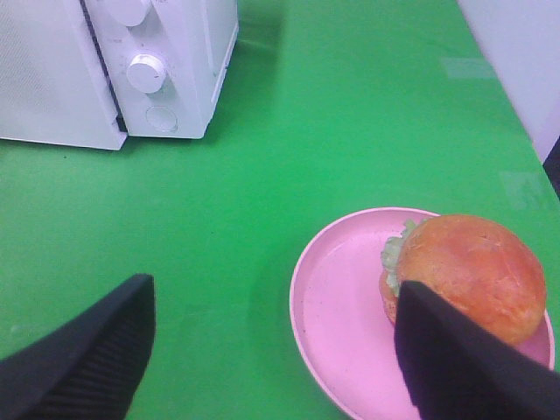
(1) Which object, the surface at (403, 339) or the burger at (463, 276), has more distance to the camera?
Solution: The burger at (463, 276)
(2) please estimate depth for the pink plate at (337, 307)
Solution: Around 380 mm
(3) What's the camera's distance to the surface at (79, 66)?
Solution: Around 462 mm
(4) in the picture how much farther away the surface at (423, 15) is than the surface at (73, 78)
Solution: Around 292 mm
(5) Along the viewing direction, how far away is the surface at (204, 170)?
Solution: Around 507 mm
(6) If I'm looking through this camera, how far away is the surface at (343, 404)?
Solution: Around 308 mm
